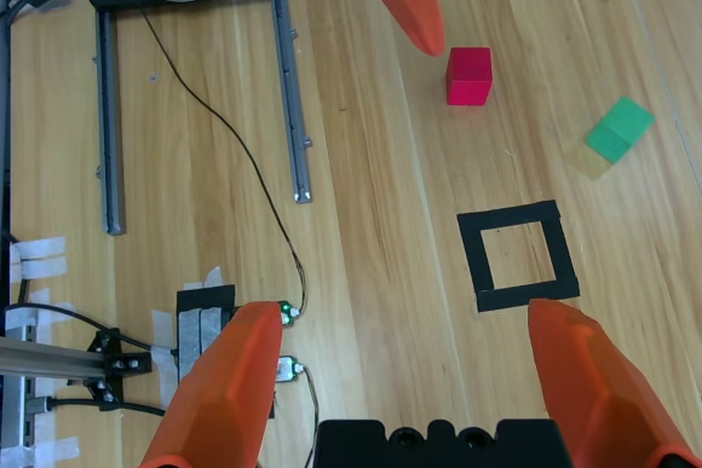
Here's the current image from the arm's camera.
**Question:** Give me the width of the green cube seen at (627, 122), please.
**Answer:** About 1.5 inches

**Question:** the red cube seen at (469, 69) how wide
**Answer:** About 1.7 inches

